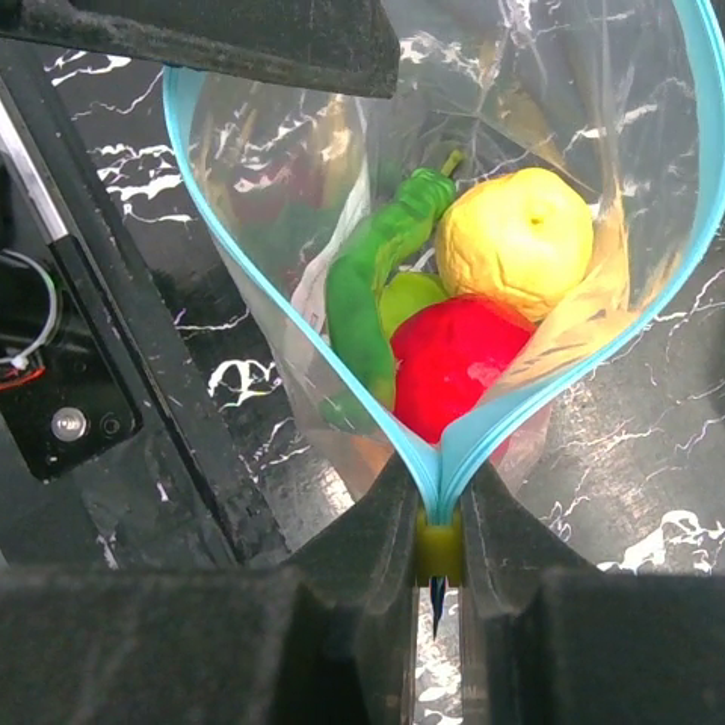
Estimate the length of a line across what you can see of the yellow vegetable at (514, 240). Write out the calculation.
Real size ≈ 5.7 cm
Edges: (497, 298), (538, 168)
Size in pixels = √((538 − 497)² + (298 − 168)²) = 136 px
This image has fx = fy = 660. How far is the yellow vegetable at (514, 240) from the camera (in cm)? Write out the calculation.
Depth = focal length × real size / size in pixels = 660 × 5.7 / 136 = 27.7 cm
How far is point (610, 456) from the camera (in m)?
0.377
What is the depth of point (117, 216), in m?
0.393
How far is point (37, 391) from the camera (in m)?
0.383
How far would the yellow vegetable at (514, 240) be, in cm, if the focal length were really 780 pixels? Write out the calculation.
Depth = focal length × real size / size in pixels = 780 × 5.7 / 136 = 32.7 cm
